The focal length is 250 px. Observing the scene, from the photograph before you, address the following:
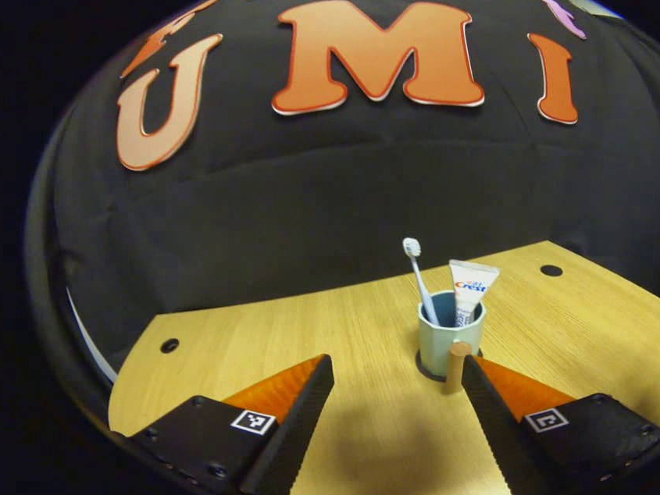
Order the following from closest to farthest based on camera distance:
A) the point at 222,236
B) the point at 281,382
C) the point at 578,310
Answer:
the point at 281,382 < the point at 578,310 < the point at 222,236

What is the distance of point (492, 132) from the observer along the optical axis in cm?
32.6

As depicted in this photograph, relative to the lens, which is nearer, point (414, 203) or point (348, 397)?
point (348, 397)

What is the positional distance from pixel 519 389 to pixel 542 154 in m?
0.517

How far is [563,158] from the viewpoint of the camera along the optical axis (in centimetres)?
32.8

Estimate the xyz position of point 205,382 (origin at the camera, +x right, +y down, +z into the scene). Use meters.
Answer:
(-0.221, 0.236, 0.315)

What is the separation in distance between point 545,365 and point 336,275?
0.406 metres

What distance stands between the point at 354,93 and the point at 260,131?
171mm

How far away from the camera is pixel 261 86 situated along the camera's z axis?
0.334m

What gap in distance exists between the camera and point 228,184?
0.413 metres

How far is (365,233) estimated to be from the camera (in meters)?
0.455

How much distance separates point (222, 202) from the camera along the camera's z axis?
1.401 ft

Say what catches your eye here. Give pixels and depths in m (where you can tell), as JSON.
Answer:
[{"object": "dark round coaster", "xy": [424, 372]}, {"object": "wooden handle", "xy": [455, 367]}, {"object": "wooden desktop", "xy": [593, 343], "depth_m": 0.175}, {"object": "white toothpaste tube", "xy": [469, 289]}, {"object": "white toothbrush", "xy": [418, 273]}]

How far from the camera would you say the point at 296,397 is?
91 mm

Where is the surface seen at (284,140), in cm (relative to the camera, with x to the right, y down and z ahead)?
(-8.7, -20.4, 38.7)

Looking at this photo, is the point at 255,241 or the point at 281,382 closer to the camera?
the point at 281,382

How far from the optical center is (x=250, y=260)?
1.580ft

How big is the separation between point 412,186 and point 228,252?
36.8cm
